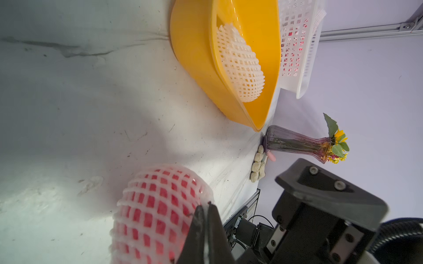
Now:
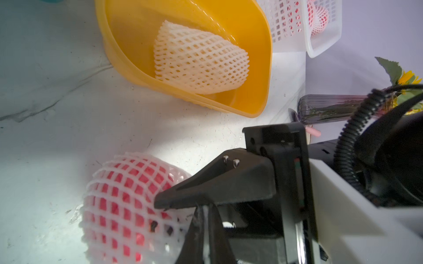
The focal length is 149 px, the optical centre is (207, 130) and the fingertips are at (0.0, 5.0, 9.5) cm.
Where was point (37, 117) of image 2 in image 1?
[86, 60]
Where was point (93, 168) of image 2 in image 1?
[120, 138]
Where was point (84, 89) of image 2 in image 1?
[138, 50]
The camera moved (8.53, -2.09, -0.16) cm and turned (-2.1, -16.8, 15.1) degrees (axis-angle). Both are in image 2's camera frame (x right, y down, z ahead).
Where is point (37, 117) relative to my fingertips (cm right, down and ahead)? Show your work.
Same point in image 1: (86, 60)
Lens distortion: small
With the camera's turn undone = (86, 60) rotated by (2.1, 16.8, -15.1) degrees = (133, 90)
Shift in x = 133 - 37 = 96 px
Pixels from centre = 133 - 207 = -74 px
Depth = (focal length * move right - pixels from centre * move ahead) / shift = (149 * 8.53 - (-74) * (-0.16)) / 96 = (1270.97 - 11.84) / 96 = 1259.13 / 96 = 13.1 cm
Right of the camera ~ -15.1 cm
Down from the camera ~ -1.0 cm
From the fingertips = (right, down, depth) - fingertips = (-15.1, -1.0, 13.1) - (0.0, 5.0, 9.5) = (-15.1, -6.0, 3.6) cm
Between the fingers? no
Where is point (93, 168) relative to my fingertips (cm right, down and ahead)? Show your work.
Same point in image 1: (120, 138)
Lens distortion: small
With the camera's turn undone = (120, 138) rotated by (2.1, 16.8, -15.1) degrees = (175, 147)
Shift in x = 175 - 93 = 82 px
Pixels from centre = 175 - 207 = -32 px
Depth = (focal length * move right - pixels from centre * move ahead) / shift = (149 * 8.53 - (-32) * (-0.16)) / 82 = (1270.97 - 5.12) / 82 = 1265.85 / 82 = 15.4 cm
Right of the camera ~ -11.9 cm
Down from the camera ~ 3.7 cm
From the fingertips = (right, down, depth) - fingertips = (-11.9, 3.7, 15.4) - (0.0, 5.0, 9.5) = (-11.9, -1.3, 5.9) cm
Between the fingers? no
